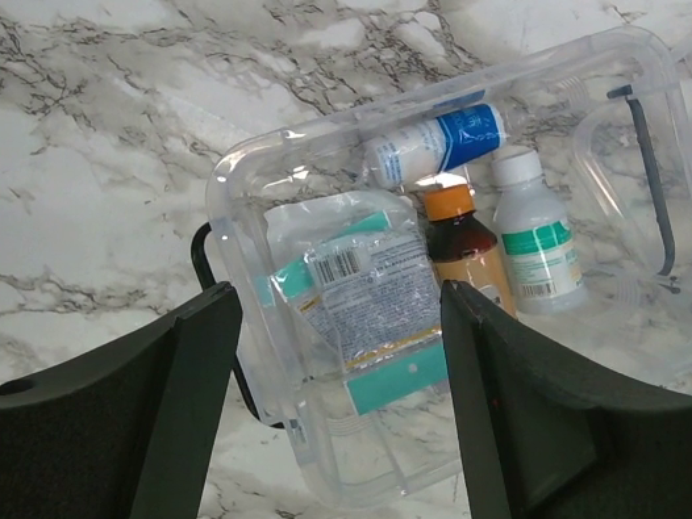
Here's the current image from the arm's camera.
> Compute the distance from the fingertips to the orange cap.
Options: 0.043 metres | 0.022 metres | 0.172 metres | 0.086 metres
0.172 metres
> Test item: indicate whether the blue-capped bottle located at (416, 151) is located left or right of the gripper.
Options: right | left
right
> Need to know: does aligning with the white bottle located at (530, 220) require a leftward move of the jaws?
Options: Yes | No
No
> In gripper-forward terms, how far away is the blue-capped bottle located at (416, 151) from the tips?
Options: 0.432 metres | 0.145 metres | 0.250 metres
0.145 metres
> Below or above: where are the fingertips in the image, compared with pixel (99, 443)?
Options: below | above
above
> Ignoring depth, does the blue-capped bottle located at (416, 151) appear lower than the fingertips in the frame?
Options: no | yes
no
